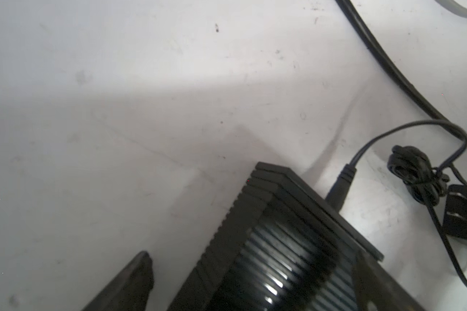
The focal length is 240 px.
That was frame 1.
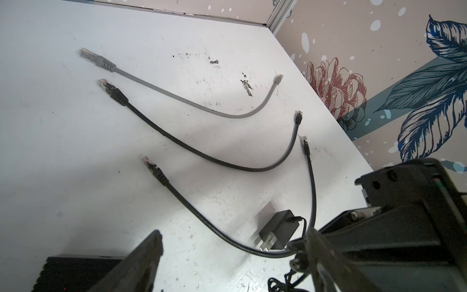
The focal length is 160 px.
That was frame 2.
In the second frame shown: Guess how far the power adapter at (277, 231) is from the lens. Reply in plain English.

The power adapter at (277, 231) has a depth from the camera of 22.8 cm.

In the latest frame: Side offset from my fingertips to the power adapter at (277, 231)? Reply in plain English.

Relative to the jaws, the side-to-side position of the power adapter at (277, 231) is 6.5 cm right.

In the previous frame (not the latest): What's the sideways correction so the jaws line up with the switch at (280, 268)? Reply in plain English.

Seen from the wrist camera, the switch at (280, 268) is offset from the fingertips by 1.2 cm right.

